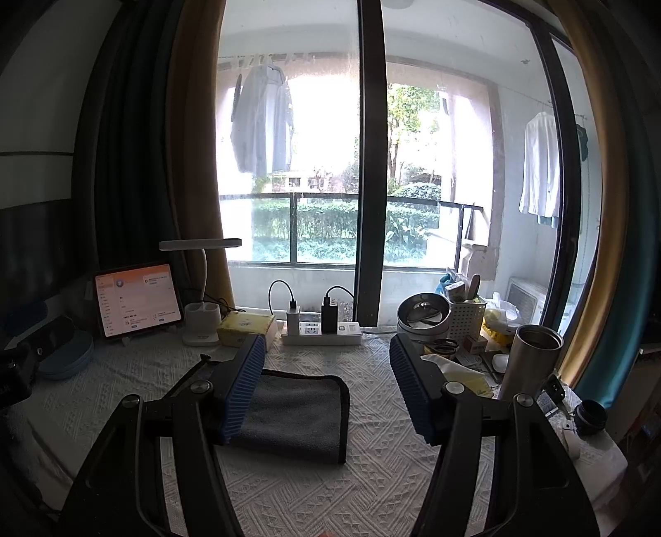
From the lens, the spot at (287, 152) is about 67.3 centimetres away.
Of the spot at (326, 156) and the spot at (203, 243), the lower depth value goes to the spot at (203, 243).
The distance of the spot at (163, 102) from the spot at (348, 82) is about 53.2 centimetres.
